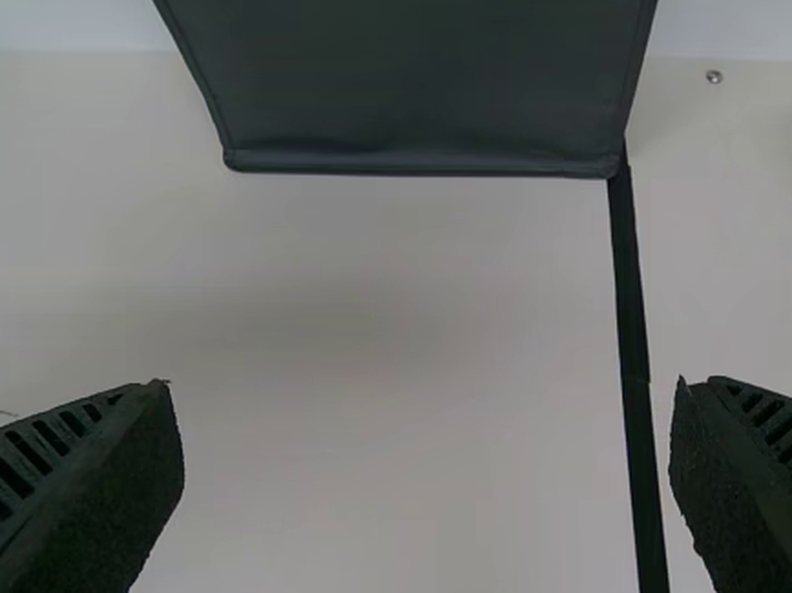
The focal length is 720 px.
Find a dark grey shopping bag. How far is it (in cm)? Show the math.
Location: (369, 44)
Edges: (179, 46), (645, 46)
Size in the image = 645 - 179 = 466 px
True size ≈ 28.7 cm
Distance from the camera = focal length × true size / size in the image = 720 × 28.7 / 466 = 44.3 cm
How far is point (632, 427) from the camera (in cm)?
45.4
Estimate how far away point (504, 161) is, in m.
0.529
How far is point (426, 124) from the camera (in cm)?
49.9
